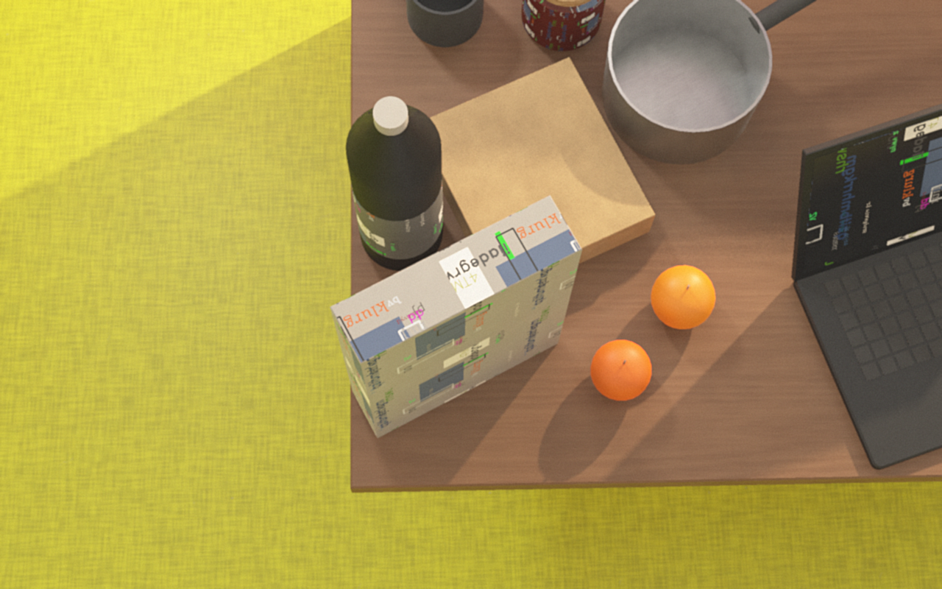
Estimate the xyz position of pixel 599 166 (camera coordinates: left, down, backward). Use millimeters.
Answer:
(-134, -133, -1580)

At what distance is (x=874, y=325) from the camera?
157.5cm

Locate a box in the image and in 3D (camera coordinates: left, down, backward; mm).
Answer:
(539, 160), at (-72, -140, -1581)

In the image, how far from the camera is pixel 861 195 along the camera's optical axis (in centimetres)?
151.2

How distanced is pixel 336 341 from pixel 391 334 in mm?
979

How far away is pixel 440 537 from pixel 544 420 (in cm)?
64.4

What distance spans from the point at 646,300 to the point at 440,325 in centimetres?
38.1

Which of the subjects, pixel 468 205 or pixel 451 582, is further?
pixel 451 582

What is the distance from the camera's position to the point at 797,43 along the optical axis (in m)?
1.68

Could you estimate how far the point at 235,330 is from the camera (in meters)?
2.23

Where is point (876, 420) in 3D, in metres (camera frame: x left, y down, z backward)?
(-0.413, 0.128, -1.547)

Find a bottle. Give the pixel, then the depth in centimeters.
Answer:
(397, 183), 137.0 centimeters

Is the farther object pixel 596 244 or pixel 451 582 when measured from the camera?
pixel 451 582

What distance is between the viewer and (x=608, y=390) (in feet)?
5.00

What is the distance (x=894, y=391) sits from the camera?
1.56 metres

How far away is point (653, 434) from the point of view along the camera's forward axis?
155.2 centimetres

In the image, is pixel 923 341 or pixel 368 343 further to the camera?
pixel 923 341

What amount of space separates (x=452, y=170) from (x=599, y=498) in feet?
2.48

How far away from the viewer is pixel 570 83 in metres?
1.61
